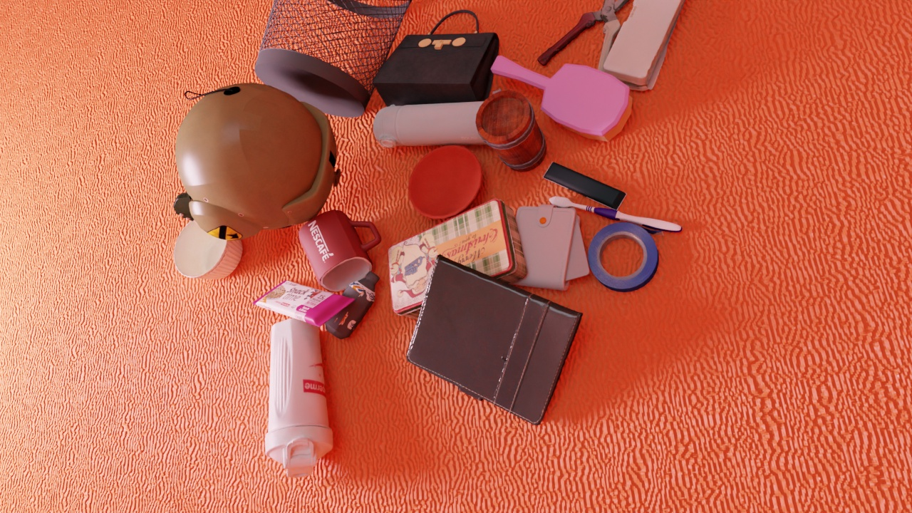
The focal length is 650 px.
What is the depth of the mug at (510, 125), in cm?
94.9
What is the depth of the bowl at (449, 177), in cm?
100.4
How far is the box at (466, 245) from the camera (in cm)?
93.4
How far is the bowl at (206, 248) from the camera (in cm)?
113.6
